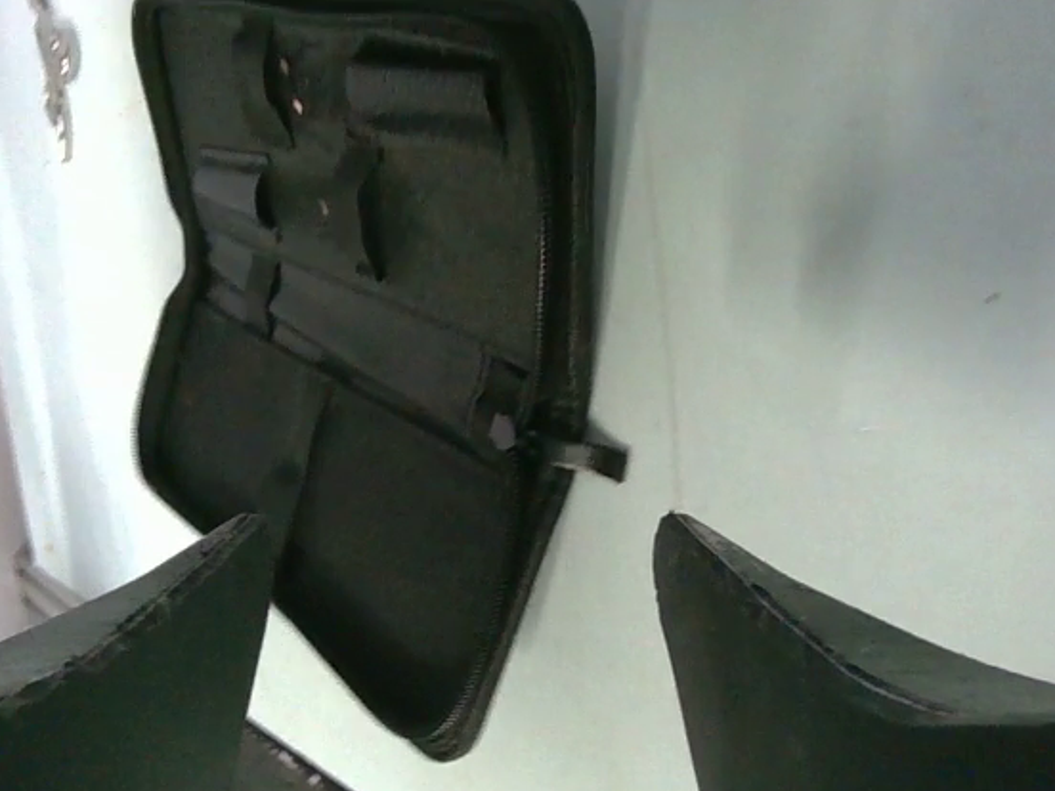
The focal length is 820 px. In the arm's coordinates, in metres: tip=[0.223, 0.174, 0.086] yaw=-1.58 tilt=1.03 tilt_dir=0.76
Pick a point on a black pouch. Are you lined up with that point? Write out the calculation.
Black pouch: at (366, 400)
Where the gripper would land if lowered straight down: (693, 466)
Error right in the image ≈ -0.115 m
Error up in the image ≈ 0.002 m
Image right, in the arm's axes = (cos(yaw), sin(yaw)) = (cos(-1.58), sin(-1.58)) = (-0.009, -1.000)
Image up, in the arm's axes = (-sin(yaw), cos(yaw)) = (1.000, -0.009)
Move = error right × image right + error up × image up = -0.115 × (-0.009, -1.000) + 0.002 × (1.000, -0.009) = (0.003, 0.115) m
New position = tip + move = (0.223, 0.174) + (0.003, 0.115) = (0.226, 0.289) m
Length of the move = √(0.003² + 0.115²) = 0.115 m
Lined up (within 0.02 m)? 0.115 ≥ 0.02, so no
